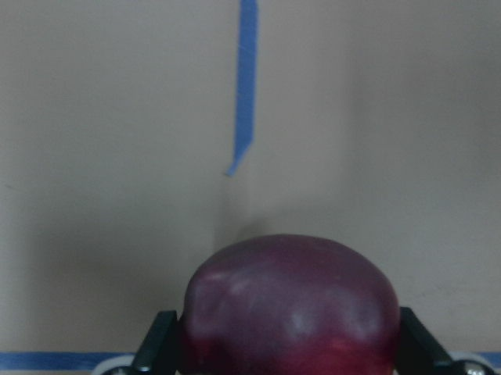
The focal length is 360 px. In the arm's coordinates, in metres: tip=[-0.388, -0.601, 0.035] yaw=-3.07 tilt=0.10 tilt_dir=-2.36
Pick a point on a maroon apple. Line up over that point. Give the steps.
Maroon apple: at (280, 304)
Spot straight below the gripper: (280, 318)
Error right in the image: about -0.004 m
Error up in the image: about 0.016 m
Image right, in the arm's axes = (cos(yaw), sin(yaw)) = (cos(-3.07), sin(-3.07)) = (-0.997, -0.072)
Image up, in the arm's axes = (-sin(yaw), cos(yaw)) = (0.072, -0.997)
Move = error right * image right + error up * image up = -0.004 * (-0.997, -0.072) + 0.016 * (0.072, -0.997) = (0.005, -0.016) m
New position = tip + move = (-0.388, -0.601) + (0.005, -0.016) = (-0.383, -0.617) m
Length of the move = sqrt(0.005^2 + (-0.016)^2) = 0.017 m
Already lined up (within 0.02 m)? 0.017 < 0.02, so yes
